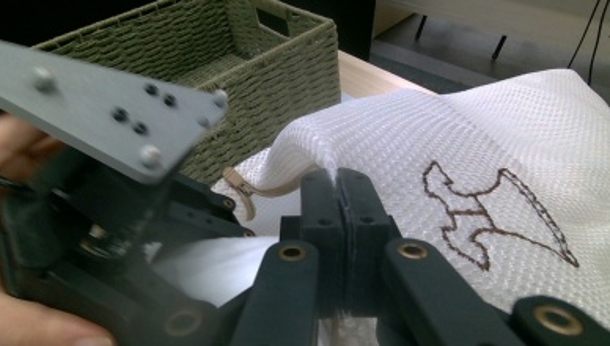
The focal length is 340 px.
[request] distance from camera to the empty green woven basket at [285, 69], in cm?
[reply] 35.6 cm.
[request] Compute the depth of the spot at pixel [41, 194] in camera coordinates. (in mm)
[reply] 121 mm.
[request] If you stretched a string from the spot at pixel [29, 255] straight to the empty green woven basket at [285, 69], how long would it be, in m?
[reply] 0.286 m.
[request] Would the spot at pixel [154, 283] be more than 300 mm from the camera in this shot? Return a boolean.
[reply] False
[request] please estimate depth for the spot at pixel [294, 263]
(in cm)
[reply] 6.7 cm.
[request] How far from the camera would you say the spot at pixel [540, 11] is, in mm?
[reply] 1215 mm.
